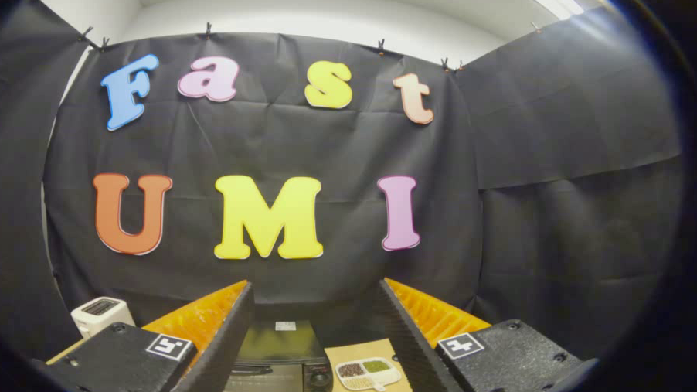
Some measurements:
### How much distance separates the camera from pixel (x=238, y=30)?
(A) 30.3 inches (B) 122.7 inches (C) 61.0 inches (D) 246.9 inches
(A)

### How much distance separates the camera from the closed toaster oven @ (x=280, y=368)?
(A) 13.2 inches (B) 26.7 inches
(A)

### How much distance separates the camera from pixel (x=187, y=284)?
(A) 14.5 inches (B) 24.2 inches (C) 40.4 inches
(B)

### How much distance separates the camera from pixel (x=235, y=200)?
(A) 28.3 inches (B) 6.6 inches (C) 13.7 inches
(A)

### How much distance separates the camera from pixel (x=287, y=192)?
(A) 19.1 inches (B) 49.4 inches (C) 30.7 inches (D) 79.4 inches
(C)

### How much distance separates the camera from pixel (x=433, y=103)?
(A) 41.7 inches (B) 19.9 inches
(A)

